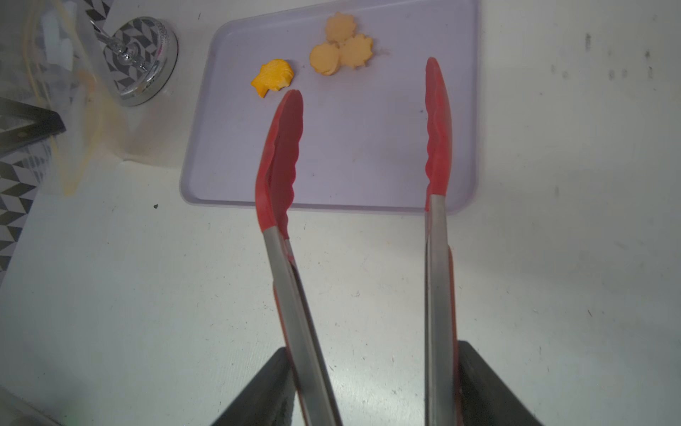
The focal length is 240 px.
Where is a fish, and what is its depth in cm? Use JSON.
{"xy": [272, 76], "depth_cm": 31.6}
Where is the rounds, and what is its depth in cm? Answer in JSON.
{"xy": [342, 50], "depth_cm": 30.0}
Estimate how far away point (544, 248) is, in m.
0.217
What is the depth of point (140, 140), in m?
0.364
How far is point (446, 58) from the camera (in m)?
0.274
